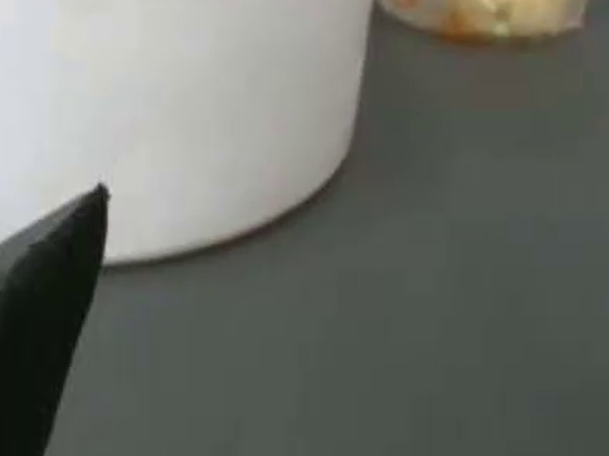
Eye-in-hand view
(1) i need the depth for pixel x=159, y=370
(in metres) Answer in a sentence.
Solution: The distance between the lens and pixel x=159, y=370 is 0.220 m.
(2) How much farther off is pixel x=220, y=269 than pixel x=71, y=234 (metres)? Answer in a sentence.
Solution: Subtracting the depth of pixel x=71, y=234 from that of pixel x=220, y=269 gives 0.138 m.
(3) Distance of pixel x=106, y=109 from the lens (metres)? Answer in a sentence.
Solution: Seen from the camera, pixel x=106, y=109 lies at a depth of 0.227 m.
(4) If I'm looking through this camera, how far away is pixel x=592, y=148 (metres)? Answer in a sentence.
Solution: In camera coordinates, pixel x=592, y=148 has a depth of 0.331 m.
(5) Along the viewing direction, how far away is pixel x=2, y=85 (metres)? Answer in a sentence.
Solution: The range from the camera to pixel x=2, y=85 is 0.222 m.
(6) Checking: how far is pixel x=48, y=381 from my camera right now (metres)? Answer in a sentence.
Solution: Pixel x=48, y=381 sits 0.112 m from the camera.
